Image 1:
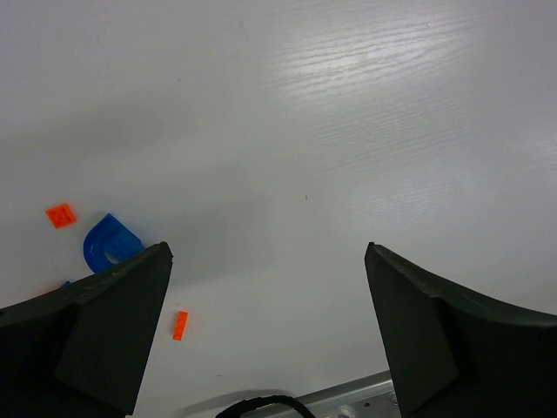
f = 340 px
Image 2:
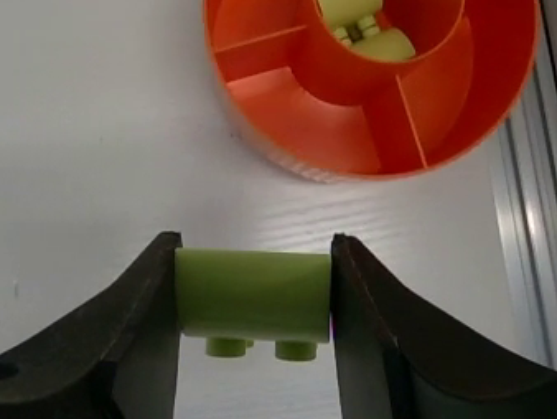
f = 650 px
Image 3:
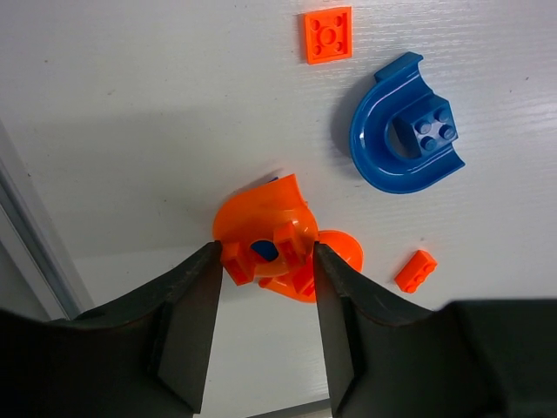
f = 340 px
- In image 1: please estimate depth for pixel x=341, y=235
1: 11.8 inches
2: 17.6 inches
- 1
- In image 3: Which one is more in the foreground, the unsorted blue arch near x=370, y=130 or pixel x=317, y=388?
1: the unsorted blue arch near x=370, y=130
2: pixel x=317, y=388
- 1
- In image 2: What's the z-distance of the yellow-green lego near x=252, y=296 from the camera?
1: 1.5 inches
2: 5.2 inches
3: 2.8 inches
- 2
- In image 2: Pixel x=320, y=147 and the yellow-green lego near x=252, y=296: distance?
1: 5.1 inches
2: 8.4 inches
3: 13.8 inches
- 2
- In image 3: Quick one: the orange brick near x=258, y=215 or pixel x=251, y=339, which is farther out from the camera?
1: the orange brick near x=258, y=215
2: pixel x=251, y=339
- 2
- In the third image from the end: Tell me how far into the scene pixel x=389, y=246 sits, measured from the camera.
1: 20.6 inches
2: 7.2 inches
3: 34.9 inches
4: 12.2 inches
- 4
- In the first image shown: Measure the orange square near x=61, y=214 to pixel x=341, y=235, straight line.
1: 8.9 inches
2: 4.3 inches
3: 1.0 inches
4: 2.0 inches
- 1
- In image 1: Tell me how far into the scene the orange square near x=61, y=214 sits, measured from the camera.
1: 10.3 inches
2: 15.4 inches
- 1
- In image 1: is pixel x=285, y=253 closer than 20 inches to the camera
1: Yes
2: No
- 1
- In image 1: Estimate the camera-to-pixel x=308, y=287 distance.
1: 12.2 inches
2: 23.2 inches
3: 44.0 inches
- 1
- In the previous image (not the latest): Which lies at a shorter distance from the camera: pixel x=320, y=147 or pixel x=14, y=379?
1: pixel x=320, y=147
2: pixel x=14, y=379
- 2
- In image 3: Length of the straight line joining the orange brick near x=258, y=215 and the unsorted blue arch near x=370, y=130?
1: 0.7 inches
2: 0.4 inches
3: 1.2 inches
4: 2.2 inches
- 4
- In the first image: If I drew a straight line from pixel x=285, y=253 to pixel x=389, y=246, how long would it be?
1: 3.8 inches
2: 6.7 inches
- 1
